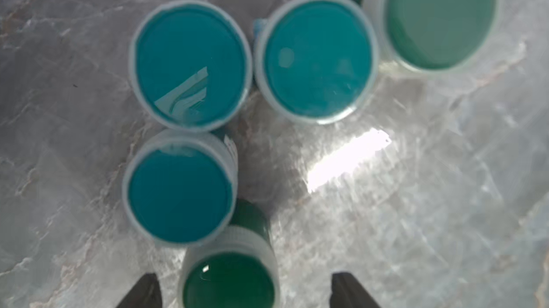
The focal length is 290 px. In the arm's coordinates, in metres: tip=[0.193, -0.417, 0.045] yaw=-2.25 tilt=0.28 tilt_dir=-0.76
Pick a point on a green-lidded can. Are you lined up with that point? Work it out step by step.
Green-lidded can: pixel (228, 286)
Spot straight below the gripper: (241, 288)
Offset right in the image ≈ -0.005 m
Offset up in the image ≈ 0.003 m
Image right, in the arm's axes = (cos(yaw), sin(yaw)) = (cos(-2.25), sin(-2.25)) = (-0.628, -0.778)
Image up, in the arm's axes = (-sin(yaw), cos(yaw)) = (0.778, -0.628)
Move = offset right × image right + offset up × image up = -0.005 × (-0.628, -0.778) + 0.003 × (0.778, -0.628) = (0.005, 0.002) m
Goal = tip + move = (0.193, -0.417) + (0.005, 0.002) = (0.198, -0.415) m
Length of the move = √(0.005² + 0.002²) = 0.005 m
Lined up (within 0.02 m)? 0.005 < 0.02, so yes
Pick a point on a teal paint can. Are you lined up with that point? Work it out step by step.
Teal paint can: pixel (190, 64)
Spot straight below the gripper: (241, 288)
Offset right in the image ≈ -0.014 m
Offset up in the image ≈ 0.066 m
Image right, in the arm's axes = (cos(yaw), sin(yaw)) = (cos(-2.25), sin(-2.25)) = (-0.628, -0.778)
Image up, in the arm's axes = (-sin(yaw), cos(yaw)) = (0.778, -0.628)
Move = offset right × image right + offset up × image up = -0.014 × (-0.628, -0.778) + 0.066 × (0.778, -0.628) = (0.060, -0.031) m
Goal = tip + move = (0.193, -0.417) + (0.060, -0.031) = (0.253, -0.448) m
Length of the move = √(0.060² + (-0.031)²) = 0.068 m
Lined up (within 0.02 m)? 0.068 ≥ 0.02, so no
